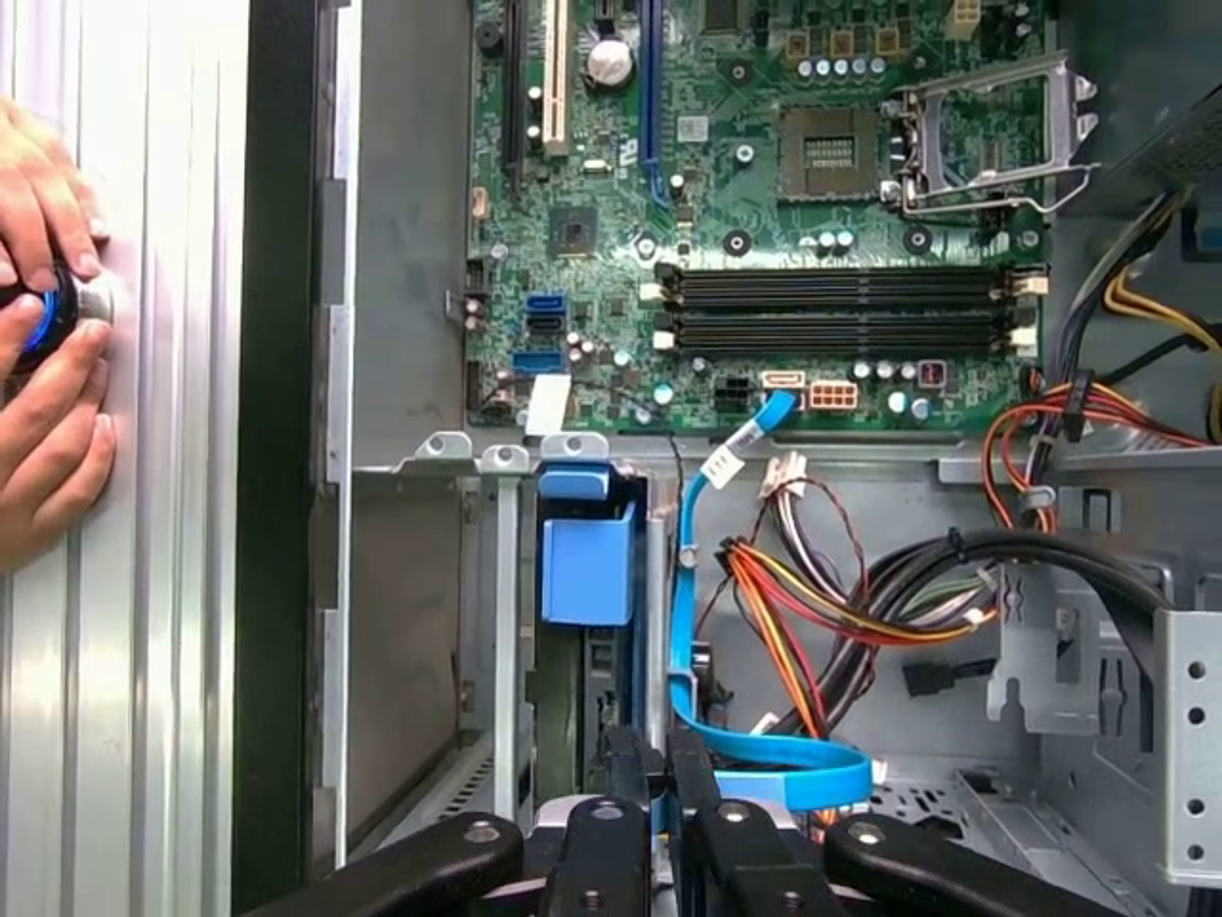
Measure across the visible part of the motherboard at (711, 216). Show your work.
True size: about 24.2 cm
Endpoints: (470, 216), (1043, 216)
Size in the image = 1043 - 470 = 573 px
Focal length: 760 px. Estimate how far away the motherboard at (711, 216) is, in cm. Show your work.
Depth = focal length * true size / size in the image = 760 * 24.2 / 573 = 32.1 cm
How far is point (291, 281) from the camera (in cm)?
18.4
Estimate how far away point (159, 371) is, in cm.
38.2
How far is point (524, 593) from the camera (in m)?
0.200
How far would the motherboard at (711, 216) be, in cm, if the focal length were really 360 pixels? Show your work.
Depth = focal length * true size / size in the image = 360 * 24.2 / 573 = 15.2 cm
